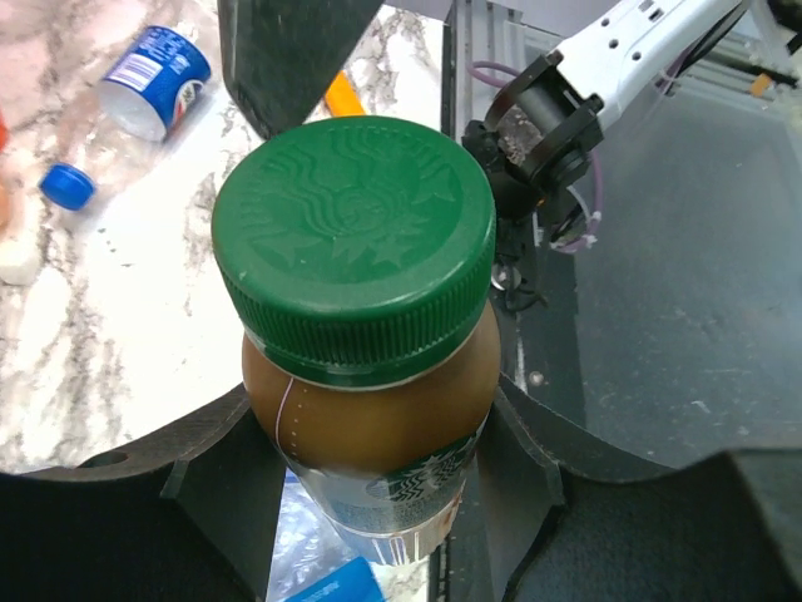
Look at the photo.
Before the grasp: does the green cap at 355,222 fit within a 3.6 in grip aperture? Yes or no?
yes
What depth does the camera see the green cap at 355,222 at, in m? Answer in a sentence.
Measured from the camera, the green cap at 355,222 is 0.066 m away.
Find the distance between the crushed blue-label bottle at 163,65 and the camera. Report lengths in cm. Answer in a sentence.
The range from the camera to the crushed blue-label bottle at 163,65 is 39.3 cm.
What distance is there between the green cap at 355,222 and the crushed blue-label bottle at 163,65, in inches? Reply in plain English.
Straight-line distance, the green cap at 355,222 to the crushed blue-label bottle at 163,65: 16.6 in.
